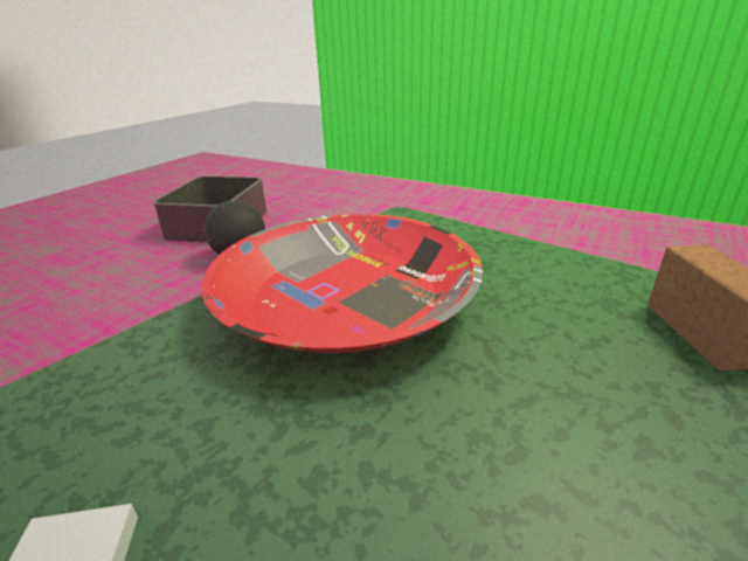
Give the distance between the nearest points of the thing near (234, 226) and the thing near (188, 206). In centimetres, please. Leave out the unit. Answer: 1
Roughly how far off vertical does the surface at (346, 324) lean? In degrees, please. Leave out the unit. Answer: 90
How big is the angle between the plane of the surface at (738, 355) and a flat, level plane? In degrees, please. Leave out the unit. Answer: 90
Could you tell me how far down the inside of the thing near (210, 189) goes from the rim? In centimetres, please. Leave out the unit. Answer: 3
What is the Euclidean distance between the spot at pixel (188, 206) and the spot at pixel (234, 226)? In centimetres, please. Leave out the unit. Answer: 6
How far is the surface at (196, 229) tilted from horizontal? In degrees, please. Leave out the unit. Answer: 90
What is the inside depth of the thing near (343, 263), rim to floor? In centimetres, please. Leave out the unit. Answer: 2
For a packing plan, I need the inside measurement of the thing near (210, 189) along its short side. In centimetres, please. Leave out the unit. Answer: 6
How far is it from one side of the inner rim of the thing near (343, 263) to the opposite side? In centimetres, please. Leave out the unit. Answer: 14
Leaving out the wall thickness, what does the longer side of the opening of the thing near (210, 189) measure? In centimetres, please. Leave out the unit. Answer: 7
